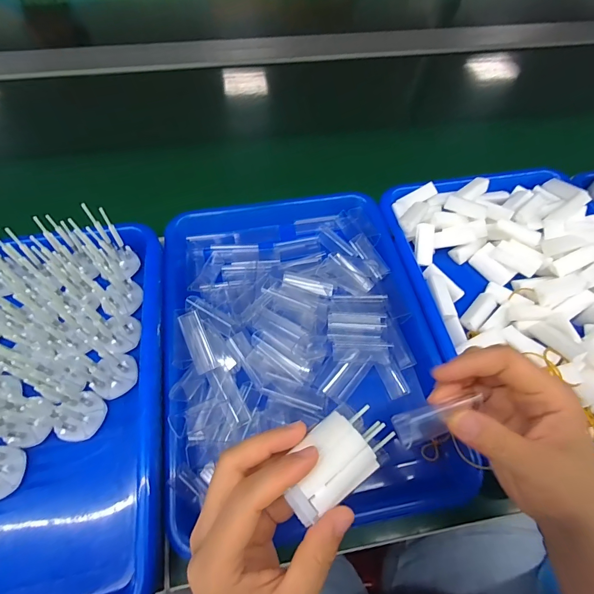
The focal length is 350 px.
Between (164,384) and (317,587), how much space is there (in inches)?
7.60

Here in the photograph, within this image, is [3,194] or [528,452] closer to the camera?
[528,452]

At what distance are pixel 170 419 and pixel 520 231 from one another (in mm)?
395

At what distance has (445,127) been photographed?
149.1 centimetres

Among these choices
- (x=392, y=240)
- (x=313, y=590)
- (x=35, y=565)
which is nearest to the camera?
(x=313, y=590)

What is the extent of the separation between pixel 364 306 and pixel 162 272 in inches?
8.34

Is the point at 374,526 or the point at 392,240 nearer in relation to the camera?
the point at 374,526

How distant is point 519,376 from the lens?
0.678ft

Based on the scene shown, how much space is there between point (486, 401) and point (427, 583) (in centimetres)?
31.0

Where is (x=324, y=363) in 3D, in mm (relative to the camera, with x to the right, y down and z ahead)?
(26, 63, 327)

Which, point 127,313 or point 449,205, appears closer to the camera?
point 127,313

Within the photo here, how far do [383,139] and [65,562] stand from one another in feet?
5.289

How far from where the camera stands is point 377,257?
14.95 inches

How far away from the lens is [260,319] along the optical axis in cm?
34.1

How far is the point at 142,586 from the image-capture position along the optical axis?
22.3 cm

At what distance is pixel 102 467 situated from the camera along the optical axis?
0.280 metres

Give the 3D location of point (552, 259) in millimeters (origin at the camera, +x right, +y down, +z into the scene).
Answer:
(266, -39, 362)

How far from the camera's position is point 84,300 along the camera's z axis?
333mm

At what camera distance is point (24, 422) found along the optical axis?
282mm

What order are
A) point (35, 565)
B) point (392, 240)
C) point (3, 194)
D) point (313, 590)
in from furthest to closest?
point (3, 194)
point (392, 240)
point (35, 565)
point (313, 590)

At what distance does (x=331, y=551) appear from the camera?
0.186 meters

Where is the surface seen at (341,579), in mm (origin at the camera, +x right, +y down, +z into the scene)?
(52, 333, 410)

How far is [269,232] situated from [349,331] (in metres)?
0.157
